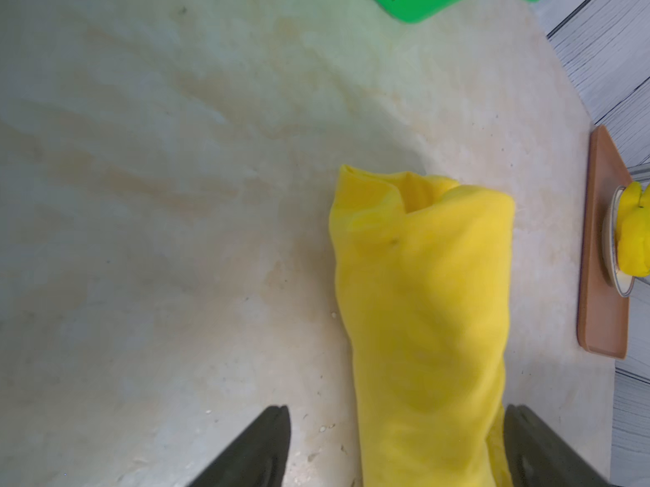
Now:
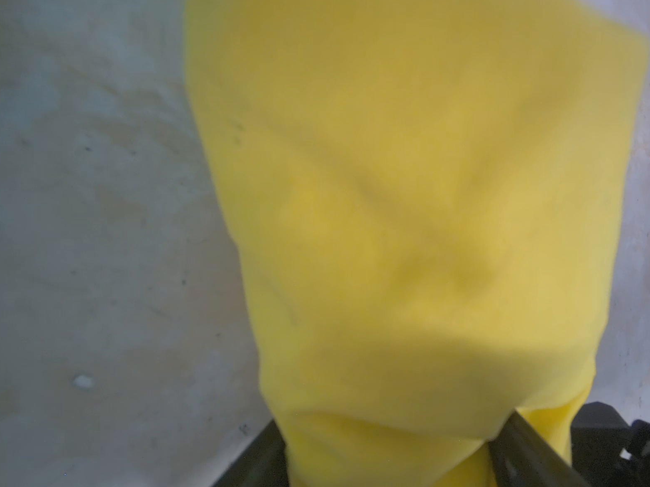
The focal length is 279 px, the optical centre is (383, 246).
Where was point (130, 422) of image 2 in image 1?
[342, 336]
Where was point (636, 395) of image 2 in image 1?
[557, 416]
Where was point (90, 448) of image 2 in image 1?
[329, 342]
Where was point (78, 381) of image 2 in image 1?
[332, 311]
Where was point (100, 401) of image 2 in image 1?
[336, 322]
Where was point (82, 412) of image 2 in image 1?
[330, 325]
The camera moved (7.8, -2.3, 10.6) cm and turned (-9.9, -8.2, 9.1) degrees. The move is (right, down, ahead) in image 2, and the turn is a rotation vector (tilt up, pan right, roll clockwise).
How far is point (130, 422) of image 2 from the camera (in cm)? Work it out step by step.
Match in image 1: (342, 336)
Lens distortion: small, but non-square pixels can throw off triangulation
Estimated depth ~ 7.9 cm
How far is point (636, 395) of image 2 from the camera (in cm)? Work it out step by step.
Match in image 1: (557, 416)
Lens distortion: small, but non-square pixels can throw off triangulation
Estimated depth ~ 26.2 cm
